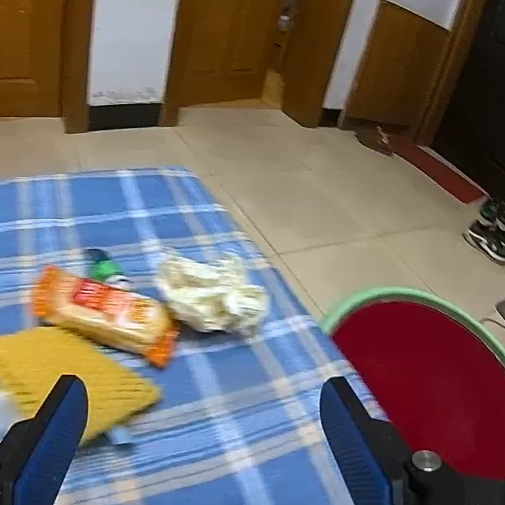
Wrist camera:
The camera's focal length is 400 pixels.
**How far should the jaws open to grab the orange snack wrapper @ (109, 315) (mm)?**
About 39 mm

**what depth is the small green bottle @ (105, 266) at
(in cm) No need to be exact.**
About 28 cm

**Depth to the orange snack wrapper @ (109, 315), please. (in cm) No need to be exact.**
About 25 cm

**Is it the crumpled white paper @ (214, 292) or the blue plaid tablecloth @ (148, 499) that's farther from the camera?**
The crumpled white paper

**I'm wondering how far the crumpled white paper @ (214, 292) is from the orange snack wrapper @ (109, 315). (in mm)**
About 67 mm

